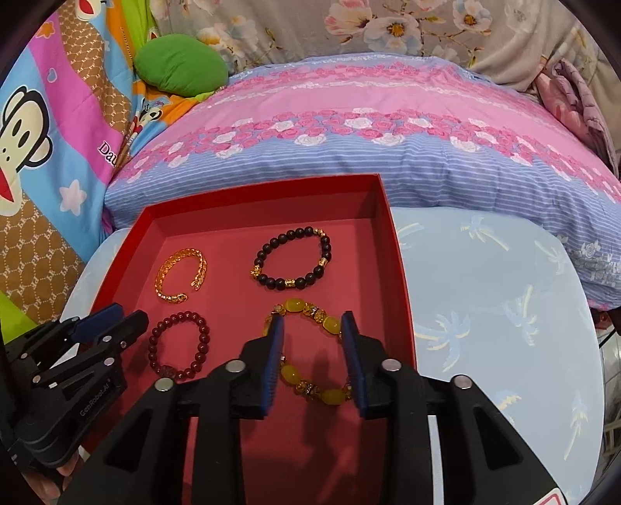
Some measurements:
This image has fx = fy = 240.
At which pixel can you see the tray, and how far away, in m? (398,272), 0.125 meters
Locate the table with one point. (504,310)
